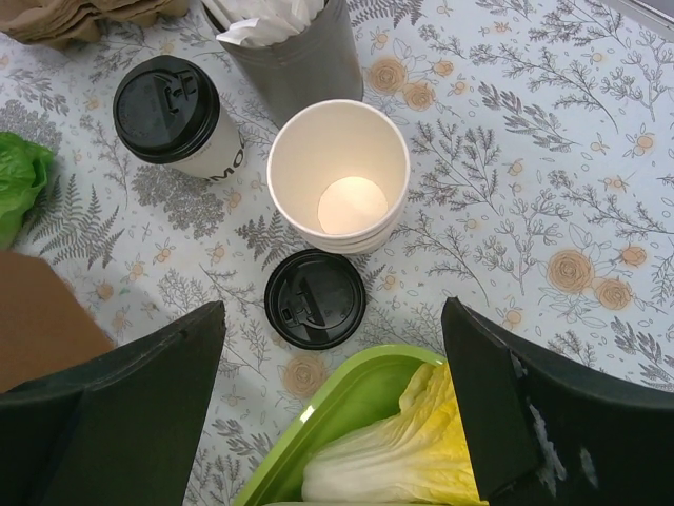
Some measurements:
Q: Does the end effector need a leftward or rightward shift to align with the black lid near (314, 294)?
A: Left
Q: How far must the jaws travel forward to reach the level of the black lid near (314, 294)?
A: 14.2 cm
